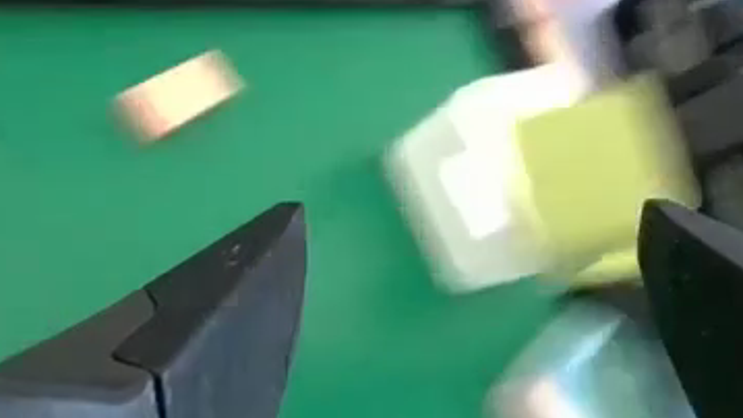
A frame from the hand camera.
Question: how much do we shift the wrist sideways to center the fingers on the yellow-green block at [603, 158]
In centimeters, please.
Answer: 3.2 centimeters to the right.

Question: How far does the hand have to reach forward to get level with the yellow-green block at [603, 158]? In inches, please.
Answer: 1.4 inches.

